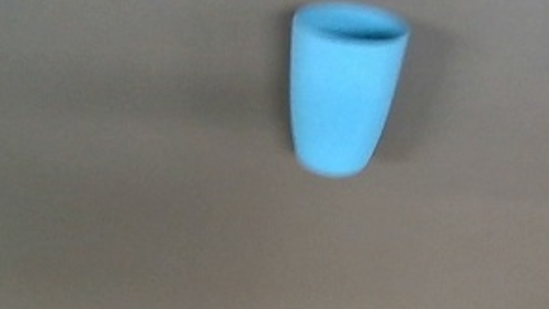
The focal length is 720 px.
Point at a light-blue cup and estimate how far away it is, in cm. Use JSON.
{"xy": [347, 43], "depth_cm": 45.8}
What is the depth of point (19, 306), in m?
0.638
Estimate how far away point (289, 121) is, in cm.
55.9
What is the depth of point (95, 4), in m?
0.531
